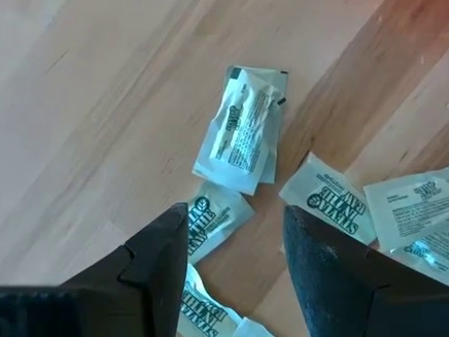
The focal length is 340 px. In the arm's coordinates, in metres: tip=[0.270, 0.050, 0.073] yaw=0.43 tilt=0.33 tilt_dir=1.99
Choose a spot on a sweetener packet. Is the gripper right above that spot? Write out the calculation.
Sweetener packet: at (239, 146)
Spot straight below the gripper: (229, 197)
Offset right in the image: about 0.005 m
Offset up in the image: about 0.027 m
Image right, in the arm's axes = (cos(yaw), sin(yaw)) = (cos(0.43), sin(0.43)) = (0.909, 0.417)
Image up, in the arm's axes = (-sin(yaw), cos(yaw)) = (-0.417, 0.909)
Move = offset right * image right + offset up * image up = 0.005 * (0.909, 0.417) + 0.027 * (-0.417, 0.909) = (-0.007, 0.027) m
Goal = tip + move = (0.270, 0.050) + (-0.007, 0.027) = (0.263, 0.077) m
Length of the move = sqrt((-0.007)^2 + 0.027^2) = 0.028 m
Lined up (within 0.02 m)? 0.028 >= 0.02, so no
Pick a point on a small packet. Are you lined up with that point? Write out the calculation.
Small packet: at (419, 202)
Spot straight below the gripper: (229, 197)
Offset right in the image: about 0.101 m
Offset up in the image: about -0.002 m
Image right, in the arm's axes = (cos(yaw), sin(yaw)) = (cos(0.43), sin(0.43)) = (0.909, 0.417)
Image up, in the arm's axes = (-sin(yaw), cos(yaw)) = (-0.417, 0.909)
Move = offset right * image right + offset up * image up = 0.101 * (0.909, 0.417) + (-0.002) * (-0.417, 0.909) = (0.093, 0.040) m
Goal = tip + move = (0.270, 0.050) + (0.093, 0.040) = (0.363, 0.090) m
Length of the move = sqrt(0.093^2 + 0.040^2) = 0.101 m
Lined up (within 0.02 m)? 0.101 >= 0.02, so no
